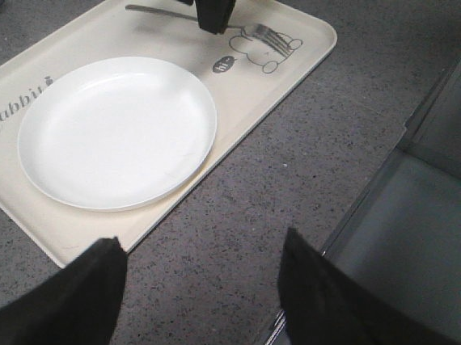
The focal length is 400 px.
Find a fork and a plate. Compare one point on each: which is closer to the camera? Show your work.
Fork: pixel (259, 31), depth: about 45.9 cm
Plate: pixel (122, 129), depth: about 38.8 cm
Depths: 38.8 < 45.9
Answer: plate
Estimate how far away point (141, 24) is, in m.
0.483
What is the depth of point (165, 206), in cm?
33.6
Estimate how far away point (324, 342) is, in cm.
8.9
